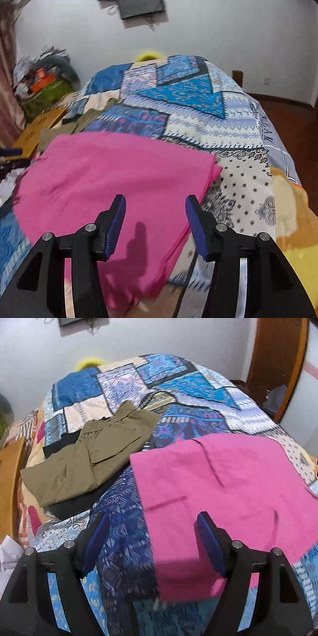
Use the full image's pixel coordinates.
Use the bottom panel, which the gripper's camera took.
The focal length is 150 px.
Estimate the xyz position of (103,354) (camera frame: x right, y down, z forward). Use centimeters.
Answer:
(-48.1, -108.8, 93.1)

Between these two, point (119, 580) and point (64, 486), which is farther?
point (64, 486)

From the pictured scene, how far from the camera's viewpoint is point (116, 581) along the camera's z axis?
13.8cm

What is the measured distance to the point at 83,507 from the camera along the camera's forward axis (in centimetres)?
26.9

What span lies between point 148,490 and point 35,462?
0.39 metres

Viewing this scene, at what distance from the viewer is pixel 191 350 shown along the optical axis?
1191mm

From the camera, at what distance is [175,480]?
17.1 centimetres

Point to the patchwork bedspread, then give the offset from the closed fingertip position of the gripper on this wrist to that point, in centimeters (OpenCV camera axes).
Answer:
(123, 378), offset (-14.0, -44.1, 38.4)

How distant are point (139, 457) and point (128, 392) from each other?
0.44 meters

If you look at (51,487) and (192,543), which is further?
(51,487)

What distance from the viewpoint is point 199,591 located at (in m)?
0.10

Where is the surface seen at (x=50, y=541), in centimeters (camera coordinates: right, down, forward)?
(-21.5, 13.0, 22.1)

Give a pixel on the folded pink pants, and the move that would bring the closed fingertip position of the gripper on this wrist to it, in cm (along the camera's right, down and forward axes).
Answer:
[226,484], offset (8.6, -2.5, 3.8)

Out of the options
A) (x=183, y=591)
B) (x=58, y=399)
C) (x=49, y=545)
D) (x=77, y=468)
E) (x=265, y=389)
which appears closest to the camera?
(x=183, y=591)

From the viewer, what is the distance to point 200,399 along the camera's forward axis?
340mm

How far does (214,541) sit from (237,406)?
501 mm

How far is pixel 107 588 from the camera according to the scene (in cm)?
13.4

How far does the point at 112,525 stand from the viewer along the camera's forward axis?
18.8 centimetres

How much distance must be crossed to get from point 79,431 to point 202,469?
384 mm
